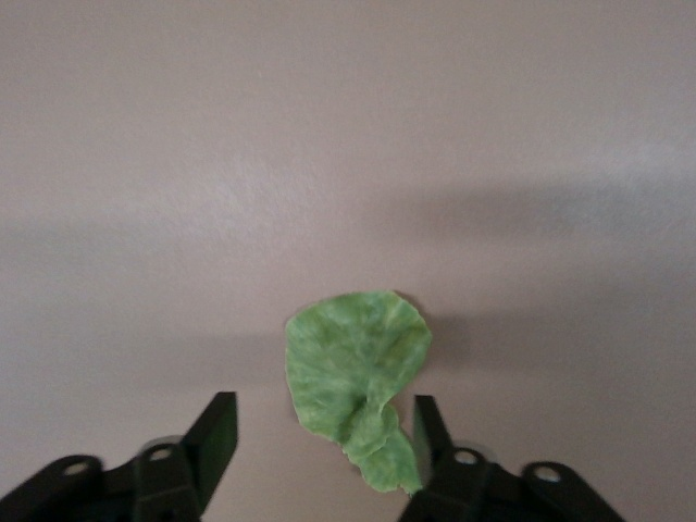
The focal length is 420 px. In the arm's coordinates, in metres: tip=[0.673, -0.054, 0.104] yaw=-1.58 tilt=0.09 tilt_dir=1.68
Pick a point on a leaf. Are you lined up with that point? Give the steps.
Leaf: pixel (355, 374)
Going straight down, the gripper lands at: (348, 350)
Gap right in the image ~ 0.004 m
Gap up in the image ~ -0.016 m
Image right, in the arm's axes = (cos(yaw), sin(yaw)) = (cos(-1.58), sin(-1.58)) = (-0.009, -1.000)
Image up, in the arm's axes = (-sin(yaw), cos(yaw)) = (1.000, -0.009)
Move = gap right * image right + gap up * image up = 0.004 * (-0.009, -1.000) + (-0.016) * (1.000, -0.009) = (-0.016, -0.004) m
Goal = tip + move = (0.673, -0.054) + (-0.016, -0.004) = (0.657, -0.058) m
Length of the move = sqrt((-0.016)**2 + (-0.004)**2) = 0.016 m
Lined up (within 0.02 m)? 0.016 < 0.02, so yes
